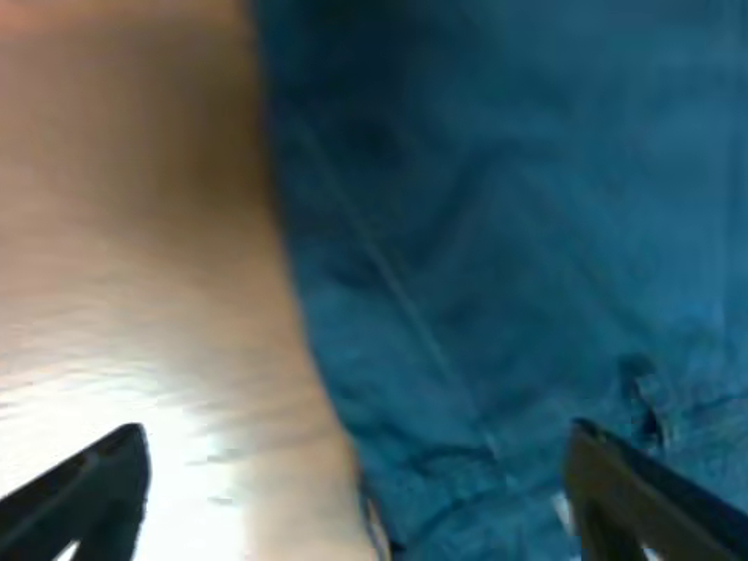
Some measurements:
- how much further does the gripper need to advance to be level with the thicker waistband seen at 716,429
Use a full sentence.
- Projected onto the approach axis, the distance from the fingertips to the thicker waistband seen at 716,429 comes to 0.120 meters.
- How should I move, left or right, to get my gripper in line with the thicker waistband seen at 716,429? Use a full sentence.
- Measured against the claw, the thicker waistband seen at 716,429 lies right.
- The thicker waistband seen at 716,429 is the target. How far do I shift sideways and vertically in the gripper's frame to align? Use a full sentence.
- To center the thicker waistband seen at 716,429 on the tool axis, the gripper moves 0.175 meters to the right and 0.096 meters down.
